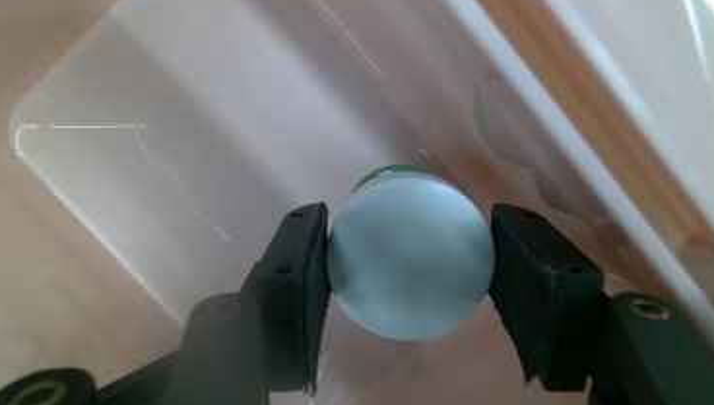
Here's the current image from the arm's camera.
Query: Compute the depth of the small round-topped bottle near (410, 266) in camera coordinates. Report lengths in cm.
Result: 8.7 centimetres
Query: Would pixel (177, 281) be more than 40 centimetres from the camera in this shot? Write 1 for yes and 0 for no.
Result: 0
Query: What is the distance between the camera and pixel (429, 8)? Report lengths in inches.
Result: 6.8 inches
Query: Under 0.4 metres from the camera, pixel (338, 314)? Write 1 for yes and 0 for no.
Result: 1
